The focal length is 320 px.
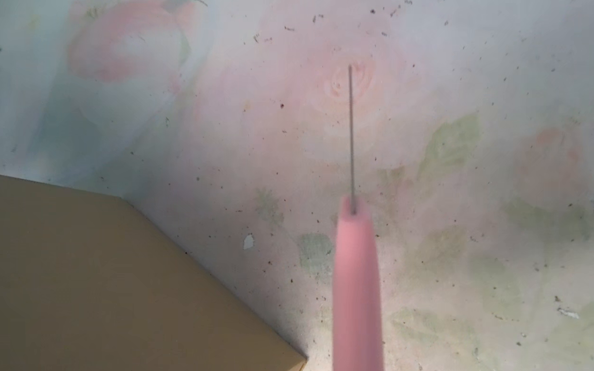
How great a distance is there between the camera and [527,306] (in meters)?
0.171

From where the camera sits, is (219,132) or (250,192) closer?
(250,192)

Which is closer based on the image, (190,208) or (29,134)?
(190,208)

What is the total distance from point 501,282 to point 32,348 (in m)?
0.237

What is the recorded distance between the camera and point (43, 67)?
430mm

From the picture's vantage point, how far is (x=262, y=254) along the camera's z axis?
26.2cm

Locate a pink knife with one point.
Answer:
(356, 309)

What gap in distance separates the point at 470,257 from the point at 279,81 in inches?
7.82

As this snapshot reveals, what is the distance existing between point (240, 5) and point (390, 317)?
0.912 feet

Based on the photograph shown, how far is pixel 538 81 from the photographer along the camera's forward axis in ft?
0.644

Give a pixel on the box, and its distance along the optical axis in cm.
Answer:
(61,309), 16.7 cm

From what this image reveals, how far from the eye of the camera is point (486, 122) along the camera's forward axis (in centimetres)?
20.6

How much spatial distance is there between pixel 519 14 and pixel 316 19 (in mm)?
149

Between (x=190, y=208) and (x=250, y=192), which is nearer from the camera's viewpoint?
(x=250, y=192)

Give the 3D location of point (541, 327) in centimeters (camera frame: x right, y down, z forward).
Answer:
(15.0, 8.1, 16.5)

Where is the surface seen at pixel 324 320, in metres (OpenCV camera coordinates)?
(0.021, 0.094, 0.228)

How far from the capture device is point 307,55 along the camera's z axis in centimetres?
27.9

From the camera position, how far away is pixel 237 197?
28.3 centimetres

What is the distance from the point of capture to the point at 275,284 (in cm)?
25.2
